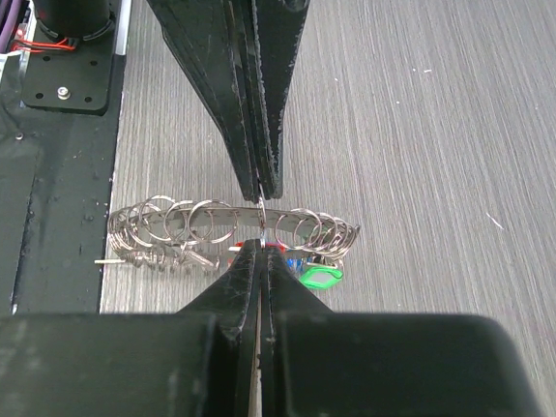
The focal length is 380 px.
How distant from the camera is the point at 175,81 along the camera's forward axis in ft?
1.190

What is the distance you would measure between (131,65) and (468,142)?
1.188 ft

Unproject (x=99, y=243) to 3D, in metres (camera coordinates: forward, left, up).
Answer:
(0.298, 0.143, -0.028)

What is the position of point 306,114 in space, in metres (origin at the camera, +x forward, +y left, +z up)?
(0.384, -0.028, 0.095)

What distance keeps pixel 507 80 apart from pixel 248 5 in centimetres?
48.4

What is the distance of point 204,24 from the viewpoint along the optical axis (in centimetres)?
9.6

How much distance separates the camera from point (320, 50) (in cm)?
41.7

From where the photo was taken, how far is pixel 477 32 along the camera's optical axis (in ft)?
1.594

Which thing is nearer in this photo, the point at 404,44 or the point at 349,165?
the point at 349,165

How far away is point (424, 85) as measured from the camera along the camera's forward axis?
0.434 metres

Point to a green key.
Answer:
[322,278]

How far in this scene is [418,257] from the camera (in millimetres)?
357

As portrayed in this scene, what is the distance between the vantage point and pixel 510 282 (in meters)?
0.371

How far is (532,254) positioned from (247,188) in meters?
0.369

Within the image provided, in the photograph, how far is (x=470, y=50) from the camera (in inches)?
18.56

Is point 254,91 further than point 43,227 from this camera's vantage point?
No

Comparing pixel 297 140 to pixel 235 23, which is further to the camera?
pixel 297 140

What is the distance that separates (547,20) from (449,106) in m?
0.246
